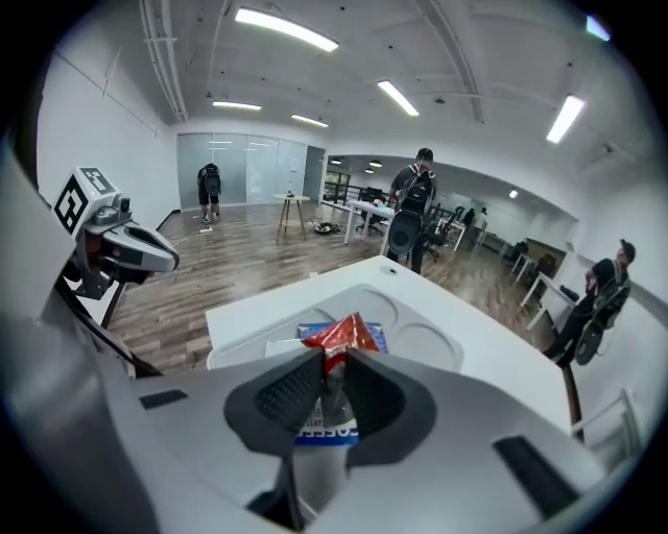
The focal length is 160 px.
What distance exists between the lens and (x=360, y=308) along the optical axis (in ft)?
0.72

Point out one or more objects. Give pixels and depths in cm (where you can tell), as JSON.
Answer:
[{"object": "blue packet", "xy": [309, 332]}, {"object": "small red packet", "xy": [341, 334]}, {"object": "grey tray", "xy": [431, 338], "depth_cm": 18.3}]

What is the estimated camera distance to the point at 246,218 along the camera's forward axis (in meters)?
3.40

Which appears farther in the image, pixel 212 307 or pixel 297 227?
pixel 297 227

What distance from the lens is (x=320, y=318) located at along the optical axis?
0.19 m

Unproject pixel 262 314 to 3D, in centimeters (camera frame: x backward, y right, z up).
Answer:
(-28.4, -14.2, -8.4)

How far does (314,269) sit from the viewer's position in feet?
6.30

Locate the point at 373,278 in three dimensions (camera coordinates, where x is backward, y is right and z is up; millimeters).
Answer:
(-460, 111, -23)

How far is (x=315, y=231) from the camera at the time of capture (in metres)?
3.14

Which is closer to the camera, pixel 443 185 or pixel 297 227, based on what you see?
pixel 297 227

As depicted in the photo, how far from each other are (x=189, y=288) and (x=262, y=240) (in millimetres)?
1410

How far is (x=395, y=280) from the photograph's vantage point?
473 millimetres

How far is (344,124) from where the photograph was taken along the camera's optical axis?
13.634 ft

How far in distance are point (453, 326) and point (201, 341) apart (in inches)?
54.80

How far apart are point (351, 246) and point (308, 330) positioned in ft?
8.60

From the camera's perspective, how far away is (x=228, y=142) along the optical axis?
3328 mm

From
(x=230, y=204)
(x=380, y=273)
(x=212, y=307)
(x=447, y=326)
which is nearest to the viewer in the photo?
(x=447, y=326)

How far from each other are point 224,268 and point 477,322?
7.037ft
